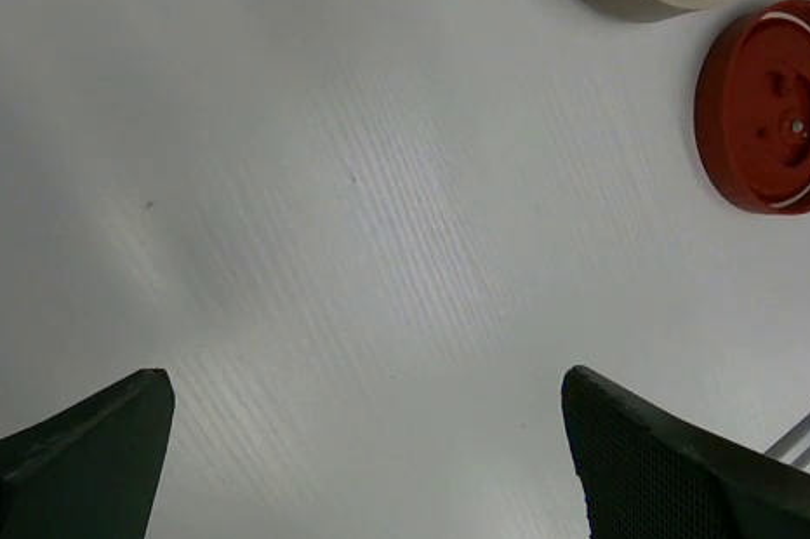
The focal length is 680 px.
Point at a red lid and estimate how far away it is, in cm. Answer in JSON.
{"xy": [783, 79], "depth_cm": 38.2}
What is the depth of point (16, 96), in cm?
24.2
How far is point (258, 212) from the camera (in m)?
0.280
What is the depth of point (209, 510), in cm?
28.5
